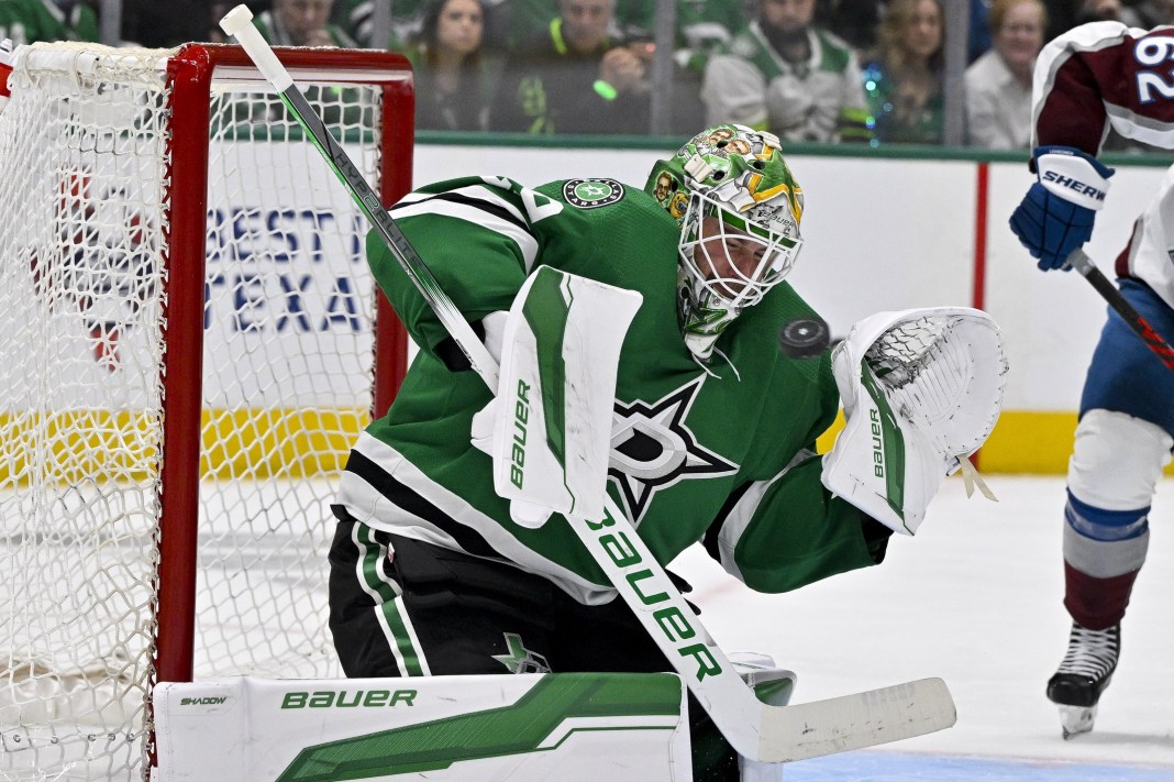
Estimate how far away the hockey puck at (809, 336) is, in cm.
1607.1
